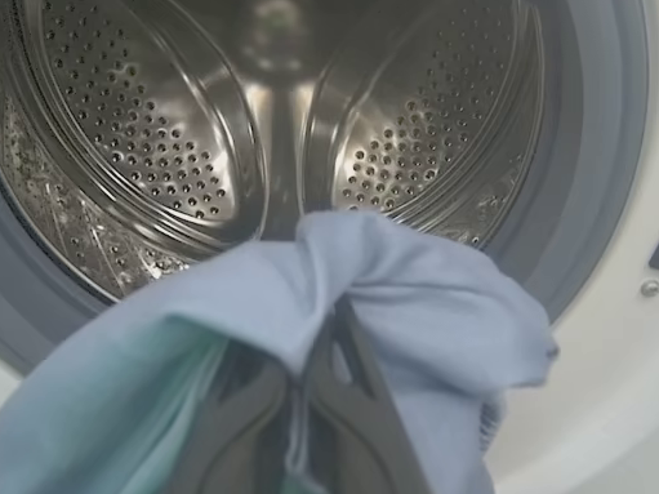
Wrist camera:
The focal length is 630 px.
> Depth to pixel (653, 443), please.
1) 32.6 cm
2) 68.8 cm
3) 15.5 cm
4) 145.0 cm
1) 32.6 cm
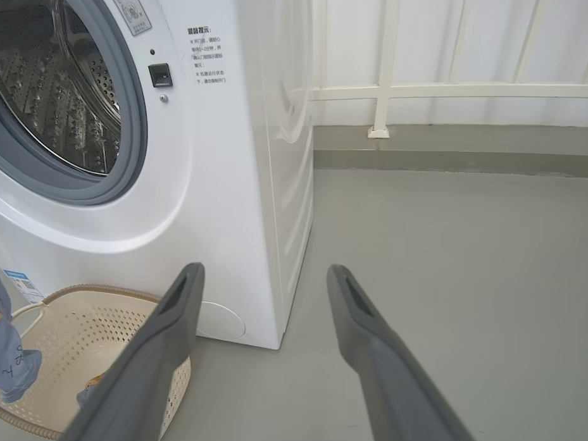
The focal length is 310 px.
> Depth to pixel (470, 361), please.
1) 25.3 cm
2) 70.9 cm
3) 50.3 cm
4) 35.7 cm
3) 50.3 cm
